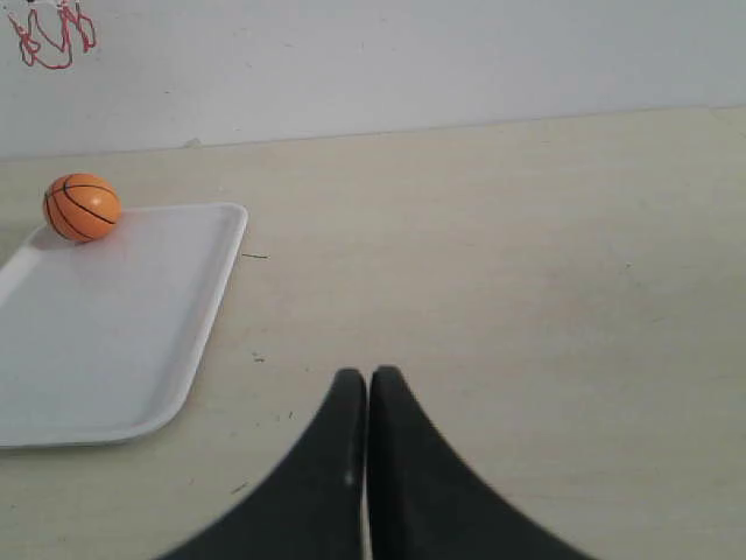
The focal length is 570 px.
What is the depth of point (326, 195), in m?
0.56
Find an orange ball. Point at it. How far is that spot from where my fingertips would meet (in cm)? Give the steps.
Where the fingertips would meet: pixel (379, 419), depth ≈ 12.0 cm
Orange ball: pixel (82, 203), depth ≈ 48.6 cm
Ahead = object depth − fingertip depth = 48.6 − 12.0 = 36.6 cm
Right of the fingertips ≈ -24.4 cm
Down from the fingertips ≈ -7.9 cm
Straight-line distance = √(ahead² + right² + down²) = √(36.6² + (-24.4)² + (-7.9)²) = 44.7 cm
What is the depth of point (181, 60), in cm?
62.0
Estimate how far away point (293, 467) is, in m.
0.08
